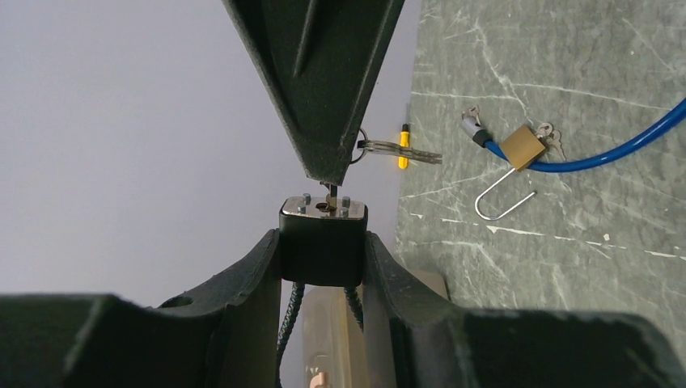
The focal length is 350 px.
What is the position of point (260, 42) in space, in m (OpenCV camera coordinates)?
(-0.024, -0.046, 0.105)

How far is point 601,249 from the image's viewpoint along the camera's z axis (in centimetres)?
38.3

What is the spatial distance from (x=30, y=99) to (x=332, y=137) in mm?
644

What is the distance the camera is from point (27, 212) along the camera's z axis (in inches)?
21.61

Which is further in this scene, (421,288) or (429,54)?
(429,54)

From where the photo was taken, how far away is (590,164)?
15.67 inches

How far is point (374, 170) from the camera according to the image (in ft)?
2.55

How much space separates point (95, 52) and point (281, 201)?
0.40 metres

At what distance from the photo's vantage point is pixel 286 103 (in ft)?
0.37

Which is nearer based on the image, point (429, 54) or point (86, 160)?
point (86, 160)

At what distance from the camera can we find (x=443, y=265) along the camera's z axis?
0.63 meters

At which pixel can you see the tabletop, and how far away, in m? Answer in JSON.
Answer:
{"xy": [566, 242], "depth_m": 0.422}

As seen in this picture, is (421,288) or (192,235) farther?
(192,235)

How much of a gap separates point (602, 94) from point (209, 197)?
615mm

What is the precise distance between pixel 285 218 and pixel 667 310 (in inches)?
15.49

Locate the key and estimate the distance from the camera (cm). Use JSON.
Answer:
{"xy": [331, 194], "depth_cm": 13.8}

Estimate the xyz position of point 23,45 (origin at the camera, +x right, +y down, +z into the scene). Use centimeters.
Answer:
(-48.0, -22.7, 52.1)

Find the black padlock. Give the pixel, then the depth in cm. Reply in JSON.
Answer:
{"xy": [323, 230], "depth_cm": 12.9}

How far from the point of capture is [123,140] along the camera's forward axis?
59.1cm

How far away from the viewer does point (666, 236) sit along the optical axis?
33.1 cm
